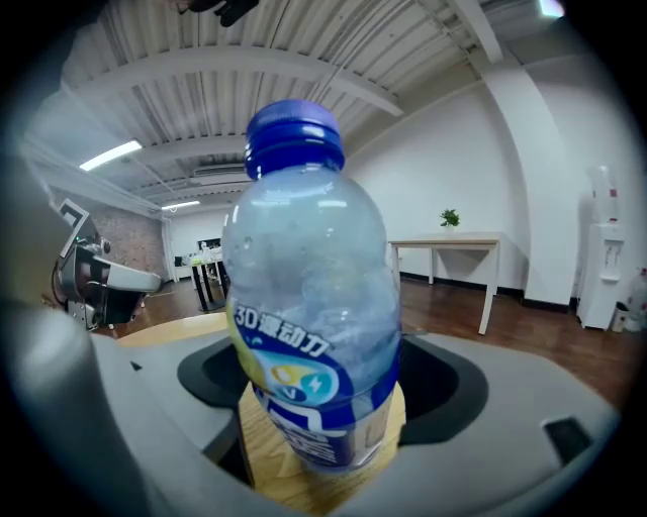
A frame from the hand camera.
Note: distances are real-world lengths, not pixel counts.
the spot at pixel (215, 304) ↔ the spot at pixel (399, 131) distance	405 centimetres
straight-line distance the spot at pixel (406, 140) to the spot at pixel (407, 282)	218 centimetres
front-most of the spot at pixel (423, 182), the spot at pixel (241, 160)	the spot at pixel (423, 182)
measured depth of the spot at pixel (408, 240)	125 centimetres
